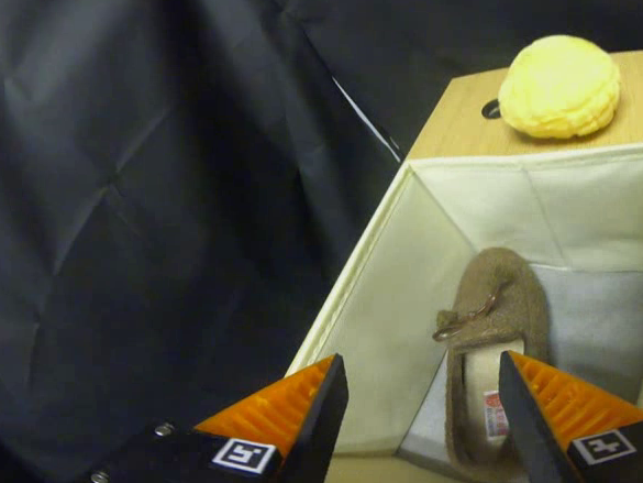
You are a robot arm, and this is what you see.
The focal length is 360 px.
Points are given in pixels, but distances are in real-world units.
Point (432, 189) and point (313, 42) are 73.4 cm apart.
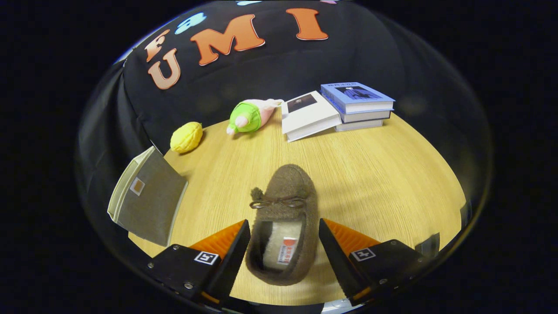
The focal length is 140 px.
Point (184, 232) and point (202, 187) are 15.9 cm apart.
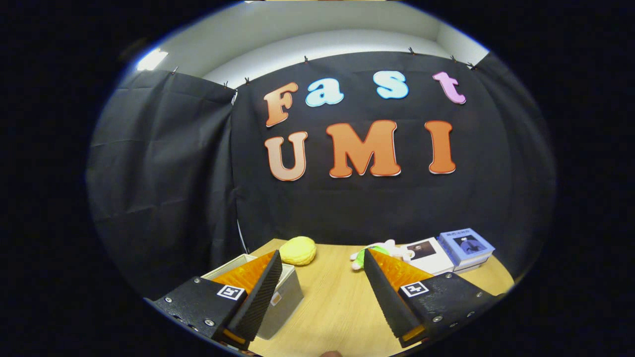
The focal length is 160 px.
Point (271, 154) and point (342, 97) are 59.2 cm apart.
